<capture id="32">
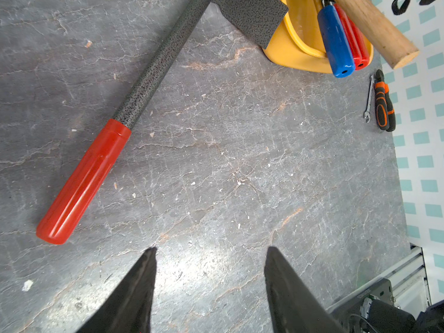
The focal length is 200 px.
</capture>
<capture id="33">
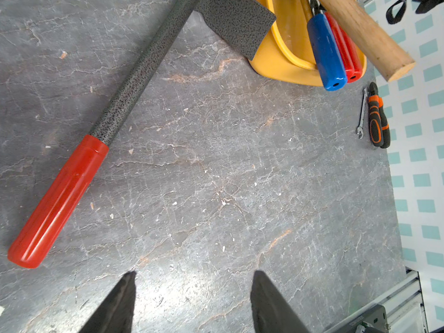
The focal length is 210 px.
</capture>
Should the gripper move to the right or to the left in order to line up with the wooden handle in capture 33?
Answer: right
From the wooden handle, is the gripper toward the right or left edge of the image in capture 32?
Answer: left
